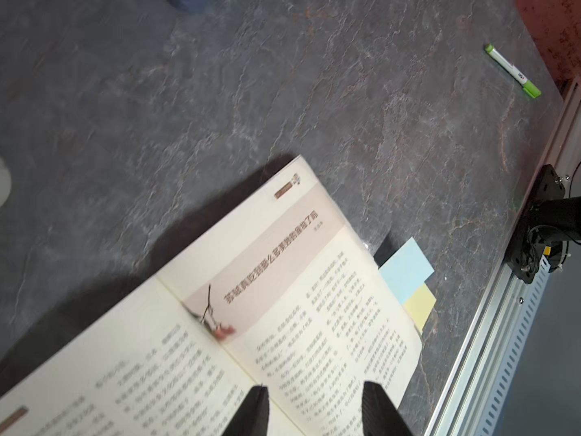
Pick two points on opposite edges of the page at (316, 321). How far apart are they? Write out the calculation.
Physical size: about 16.4 cm
Edges: (251, 375), (378, 271)
Apparent size = sqrt((378 - 251)^2 + (375 - 271)^2) = 164 px
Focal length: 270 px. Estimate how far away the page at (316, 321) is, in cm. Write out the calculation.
Distance = focal length * physical size / apparent size = 270 * 16.4 / 164 = 27.0 cm
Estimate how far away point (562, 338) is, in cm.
49.2
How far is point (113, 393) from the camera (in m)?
0.194
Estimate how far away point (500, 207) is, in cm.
43.1
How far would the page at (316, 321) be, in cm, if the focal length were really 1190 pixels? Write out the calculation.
Distance = focal length * physical size / apparent size = 1190 * 16.4 / 164 = 119.0 cm
